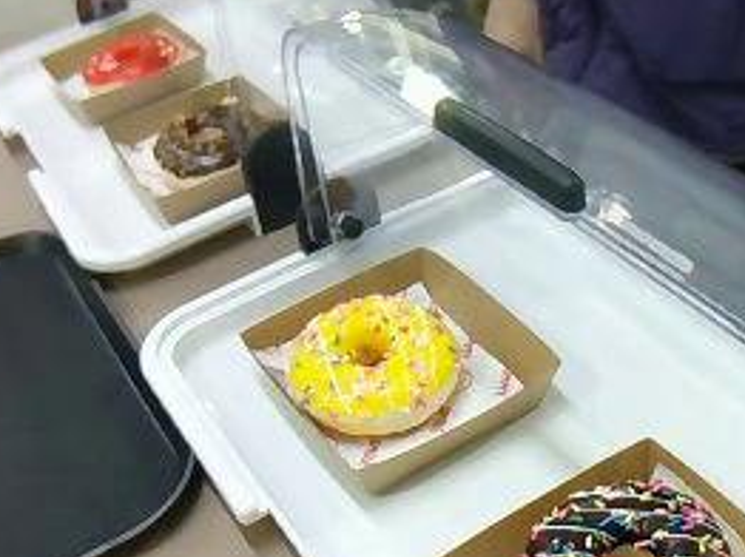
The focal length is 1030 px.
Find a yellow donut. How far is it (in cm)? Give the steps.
Location: (376, 362)
Endpoints: (288, 366), (459, 366)
Apparent span = 459 - 288 = 171 px
Actual span ≈ 9.4 cm
Depth = focal length * actual span / apparent span = 1030 * 9.4 / 171 = 56.6 cm
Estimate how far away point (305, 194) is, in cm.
62.3
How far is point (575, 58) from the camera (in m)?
0.82
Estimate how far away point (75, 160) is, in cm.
81.0
